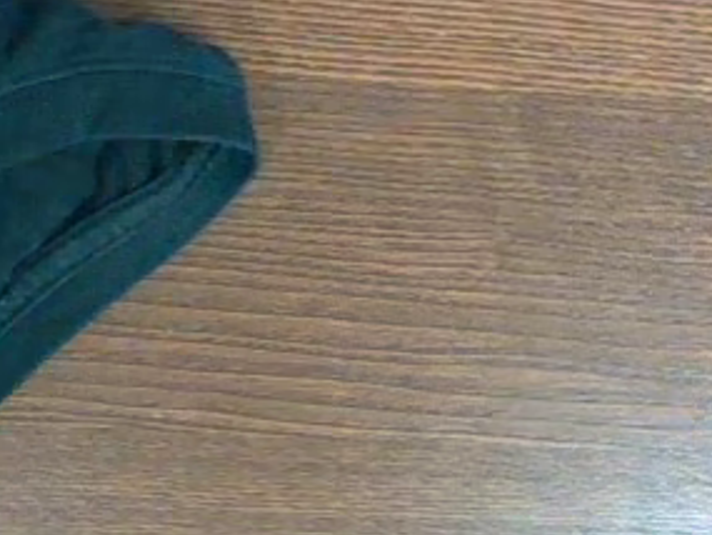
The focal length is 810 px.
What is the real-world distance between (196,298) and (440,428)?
0.269 ft

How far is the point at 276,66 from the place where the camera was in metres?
0.235

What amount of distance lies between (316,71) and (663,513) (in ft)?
0.557

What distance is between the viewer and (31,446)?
0.231 m

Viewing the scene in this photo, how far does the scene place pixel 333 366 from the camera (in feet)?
0.780

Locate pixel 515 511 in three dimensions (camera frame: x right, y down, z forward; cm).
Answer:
(4.9, 7.4, 24.4)

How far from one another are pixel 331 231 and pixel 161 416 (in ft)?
0.240

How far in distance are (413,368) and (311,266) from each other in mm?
43

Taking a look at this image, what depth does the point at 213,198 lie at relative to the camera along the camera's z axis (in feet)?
0.742

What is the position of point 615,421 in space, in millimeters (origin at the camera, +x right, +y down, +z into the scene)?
(79, 47, 246)

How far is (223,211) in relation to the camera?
0.234 m

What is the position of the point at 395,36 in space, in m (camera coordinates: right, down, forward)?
(0.011, -0.066, 0.238)

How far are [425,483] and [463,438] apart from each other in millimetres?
18

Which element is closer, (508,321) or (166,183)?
(166,183)

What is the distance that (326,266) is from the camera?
0.237 meters

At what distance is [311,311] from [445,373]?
0.145ft

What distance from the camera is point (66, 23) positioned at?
206 mm

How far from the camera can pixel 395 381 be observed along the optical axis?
0.240 m

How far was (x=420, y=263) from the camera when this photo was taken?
0.786ft

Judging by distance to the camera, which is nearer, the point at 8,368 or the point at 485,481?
the point at 8,368
